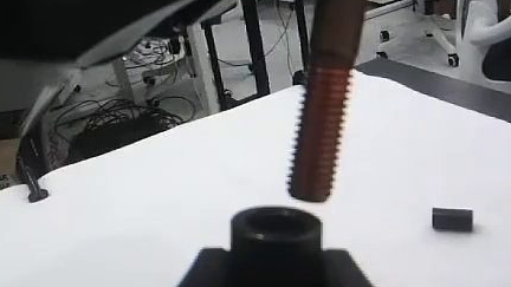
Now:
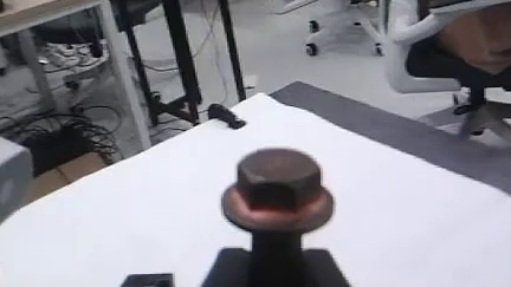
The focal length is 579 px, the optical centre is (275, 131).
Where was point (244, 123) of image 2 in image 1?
hidden
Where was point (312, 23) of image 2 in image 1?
[384, 32]
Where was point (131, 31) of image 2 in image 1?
[210, 30]
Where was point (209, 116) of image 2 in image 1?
[296, 83]
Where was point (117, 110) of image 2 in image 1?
[192, 102]
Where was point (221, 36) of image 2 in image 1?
[295, 40]
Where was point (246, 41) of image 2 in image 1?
hidden
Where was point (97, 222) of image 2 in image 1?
[195, 160]
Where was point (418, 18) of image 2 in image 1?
[497, 20]
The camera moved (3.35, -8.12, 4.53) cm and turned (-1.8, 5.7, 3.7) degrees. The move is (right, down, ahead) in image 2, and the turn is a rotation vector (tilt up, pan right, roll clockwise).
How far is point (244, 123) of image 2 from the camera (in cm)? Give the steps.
Same point in image 1: hidden, so can't triangulate
Estimated depth ≈ 81.5 cm
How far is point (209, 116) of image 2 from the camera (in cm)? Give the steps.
Same point in image 1: (296, 83)
Lens distortion: small
With the camera's turn undone = (296, 83) rotated by (1.8, -5.7, -3.7) degrees = (235, 65)
Parallax in y = 65 − 116 = -51 px
Pixels from centre = 65 − 131 = -66 px
Depth = (focal length × move down − pixels from centre × move ahead) ÷ parallax = (579 × (-8.12) − (-66) × 4.53) ÷ (-51) = (-4701.48 − (-298.98)) ÷ (-51) = -4402.5 ÷ (-51) = 86.3 cm
